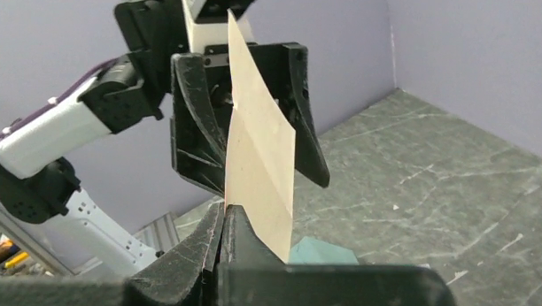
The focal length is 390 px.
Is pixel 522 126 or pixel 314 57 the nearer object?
pixel 522 126

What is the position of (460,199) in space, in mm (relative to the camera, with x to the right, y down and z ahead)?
(355, 88, 746)

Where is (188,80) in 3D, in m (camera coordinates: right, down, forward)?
(-0.061, -0.053, 0.280)

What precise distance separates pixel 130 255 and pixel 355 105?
0.72m

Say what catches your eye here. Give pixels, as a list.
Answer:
- sheet [259, 156]

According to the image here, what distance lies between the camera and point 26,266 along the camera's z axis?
38.59 inches

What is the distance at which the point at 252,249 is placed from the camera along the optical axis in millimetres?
94

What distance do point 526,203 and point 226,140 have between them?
63.7 centimetres

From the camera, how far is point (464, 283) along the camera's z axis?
62.5cm

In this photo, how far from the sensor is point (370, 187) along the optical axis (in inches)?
33.16

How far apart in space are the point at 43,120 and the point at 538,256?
0.74 meters

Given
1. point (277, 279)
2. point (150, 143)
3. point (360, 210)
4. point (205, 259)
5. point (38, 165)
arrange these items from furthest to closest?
1. point (150, 143)
2. point (360, 210)
3. point (38, 165)
4. point (205, 259)
5. point (277, 279)

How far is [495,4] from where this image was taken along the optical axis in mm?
701

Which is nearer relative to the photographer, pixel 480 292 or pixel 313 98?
pixel 480 292

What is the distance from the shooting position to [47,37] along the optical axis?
2.395 ft

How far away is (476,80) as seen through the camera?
826 mm

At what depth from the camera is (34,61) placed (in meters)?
0.74

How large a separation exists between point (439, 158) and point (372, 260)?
285mm
